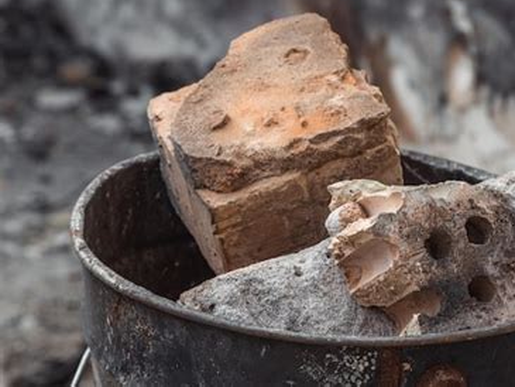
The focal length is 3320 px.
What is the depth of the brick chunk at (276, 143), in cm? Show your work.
Opposite edges: (175, 210), (376, 86)
Physical size ≈ 11.3 cm
Size in pixels = √((376 - 175)² + (210 - 86)²) = 236 px
Distance from the camera = focal length × physical size / size in pixels = 3320 × 11.3 / 236 = 159.0 cm
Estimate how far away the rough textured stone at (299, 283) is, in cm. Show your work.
Opposite edges: (183, 305), (375, 309)
Physical size ≈ 8.8 cm
Size in pixels = √((375 - 183)² + (309 - 305)²) = 192 px
Distance from the camera = focal length × physical size / size in pixels = 3320 × 8.8 / 192 = 152.2 cm
